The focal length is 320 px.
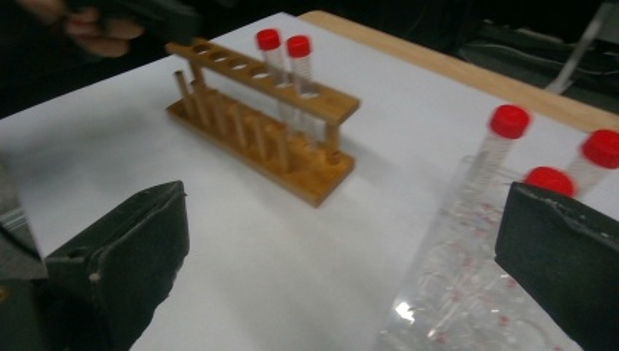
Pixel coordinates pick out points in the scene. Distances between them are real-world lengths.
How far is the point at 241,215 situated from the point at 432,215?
178mm

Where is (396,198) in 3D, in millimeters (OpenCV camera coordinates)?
(85, 22, 308)

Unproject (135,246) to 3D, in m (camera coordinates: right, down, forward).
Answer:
(-0.035, 0.014, 0.063)

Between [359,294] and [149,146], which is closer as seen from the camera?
[359,294]

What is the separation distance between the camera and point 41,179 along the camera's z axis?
34.1 cm

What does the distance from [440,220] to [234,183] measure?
0.669 feet

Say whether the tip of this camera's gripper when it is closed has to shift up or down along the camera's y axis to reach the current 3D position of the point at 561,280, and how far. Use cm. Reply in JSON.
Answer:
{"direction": "down", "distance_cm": 1.6}

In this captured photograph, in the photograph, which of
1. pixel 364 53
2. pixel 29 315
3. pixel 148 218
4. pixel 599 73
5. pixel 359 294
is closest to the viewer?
pixel 29 315

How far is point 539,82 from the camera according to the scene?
4.991 ft

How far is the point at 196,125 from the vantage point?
371mm

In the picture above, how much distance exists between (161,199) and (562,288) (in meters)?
0.092

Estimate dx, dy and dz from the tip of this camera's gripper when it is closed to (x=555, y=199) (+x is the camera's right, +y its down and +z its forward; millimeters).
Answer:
(48, -1, -40)

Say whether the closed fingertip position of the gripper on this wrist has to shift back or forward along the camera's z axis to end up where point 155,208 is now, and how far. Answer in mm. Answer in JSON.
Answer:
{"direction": "back", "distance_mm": 42}

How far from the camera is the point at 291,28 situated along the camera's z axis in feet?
1.909

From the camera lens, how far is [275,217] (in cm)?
29.8

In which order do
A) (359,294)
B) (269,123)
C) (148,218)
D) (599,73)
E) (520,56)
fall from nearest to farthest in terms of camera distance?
(148,218), (359,294), (269,123), (599,73), (520,56)

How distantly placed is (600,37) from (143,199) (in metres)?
1.829

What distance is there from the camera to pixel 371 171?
0.332m

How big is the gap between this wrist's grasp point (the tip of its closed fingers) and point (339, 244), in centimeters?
17.3

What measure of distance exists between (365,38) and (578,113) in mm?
348

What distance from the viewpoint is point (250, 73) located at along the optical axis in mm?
314

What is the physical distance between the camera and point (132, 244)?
0.062 metres

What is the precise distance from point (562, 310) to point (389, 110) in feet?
1.168

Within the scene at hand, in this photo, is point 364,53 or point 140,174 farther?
point 364,53

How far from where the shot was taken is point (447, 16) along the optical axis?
147.8cm

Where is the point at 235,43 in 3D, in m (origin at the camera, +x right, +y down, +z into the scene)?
(-0.127, -0.228, 0.549)

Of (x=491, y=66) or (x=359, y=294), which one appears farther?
(x=491, y=66)
